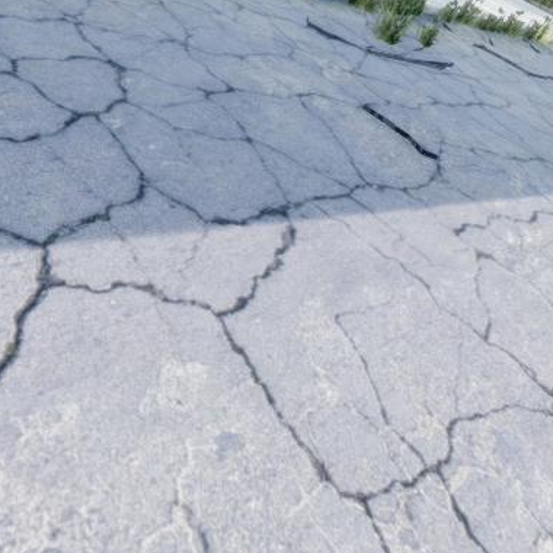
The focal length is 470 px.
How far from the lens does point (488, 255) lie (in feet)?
8.95

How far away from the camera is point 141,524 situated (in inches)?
45.1

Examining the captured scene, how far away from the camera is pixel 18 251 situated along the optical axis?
1.53 m

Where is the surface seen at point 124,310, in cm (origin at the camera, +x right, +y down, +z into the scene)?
(-51, 11, 153)

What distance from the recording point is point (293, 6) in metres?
5.21

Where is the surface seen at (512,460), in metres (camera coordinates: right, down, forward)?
(0.83, 0.64, 1.74)

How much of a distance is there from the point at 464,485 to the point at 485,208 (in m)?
2.09

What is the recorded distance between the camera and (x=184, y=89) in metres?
2.79

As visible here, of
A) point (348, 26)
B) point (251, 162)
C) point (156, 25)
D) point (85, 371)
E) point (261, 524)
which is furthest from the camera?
point (348, 26)

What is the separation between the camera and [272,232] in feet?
6.99

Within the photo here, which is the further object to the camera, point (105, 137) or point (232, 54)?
point (232, 54)

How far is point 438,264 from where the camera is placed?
2.47m

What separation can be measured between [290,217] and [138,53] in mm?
1660

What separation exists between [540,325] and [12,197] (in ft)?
8.12

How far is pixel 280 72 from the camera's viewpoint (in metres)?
3.59

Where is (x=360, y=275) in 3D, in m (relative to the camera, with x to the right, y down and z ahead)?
(0.37, -0.01, 2.15)

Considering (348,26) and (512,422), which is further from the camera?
(348,26)

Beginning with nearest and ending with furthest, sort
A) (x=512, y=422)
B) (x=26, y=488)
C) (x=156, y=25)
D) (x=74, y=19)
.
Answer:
(x=26, y=488), (x=512, y=422), (x=74, y=19), (x=156, y=25)

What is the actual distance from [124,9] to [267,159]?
1923 mm

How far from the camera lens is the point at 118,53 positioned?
2.81 meters

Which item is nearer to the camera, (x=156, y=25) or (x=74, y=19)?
(x=74, y=19)

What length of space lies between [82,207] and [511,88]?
6.26m

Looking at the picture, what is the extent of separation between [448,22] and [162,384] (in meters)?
9.10
